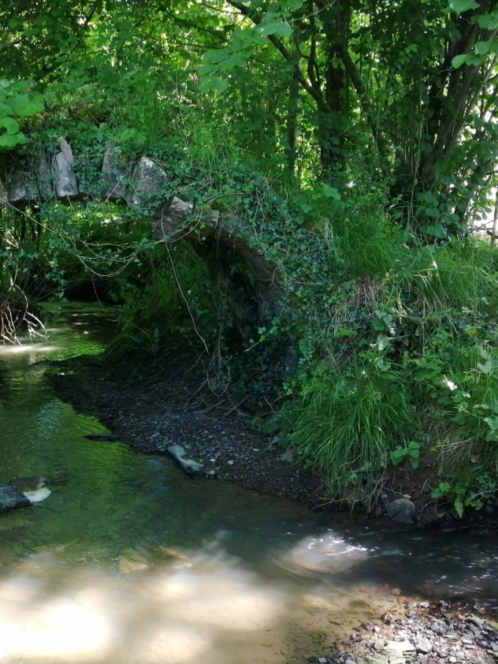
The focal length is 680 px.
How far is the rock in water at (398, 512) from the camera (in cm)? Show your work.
Edge pixels: (384, 511), (416, 511)
Real size: about 24.6 cm
Apparent size = 416 - 384 = 32 px
Depth = focal length * real size / apparent size = 680 * 24.6 / 32 = 522.8 cm
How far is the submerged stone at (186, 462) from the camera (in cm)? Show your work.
Edge pixels: (168, 446), (203, 476)
Real size: about 41.3 cm
Apparent size = sqrt((203 - 168)^2 + (476 - 446)^2) = 46 px
Depth = focal length * real size / apparent size = 680 * 41.3 / 46 = 610.5 cm
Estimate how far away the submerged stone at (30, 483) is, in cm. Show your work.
Edge pixels: (10, 483), (46, 479)
Real size: about 31.2 cm
Apparent size = sqrt((46 - 10)^2 + (483 - 479)^2) = 36 px
Depth = focal length * real size / apparent size = 680 * 31.2 / 36 = 589.3 cm
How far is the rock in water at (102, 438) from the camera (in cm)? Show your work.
Edge pixels: (84, 437), (120, 438)
Real size: about 36.9 cm
Apparent size = sqrt((120 - 84)^2 + (438 - 437)^2) = 36 px
Depth = focal length * real size / apparent size = 680 * 36.9 / 36 = 697.0 cm
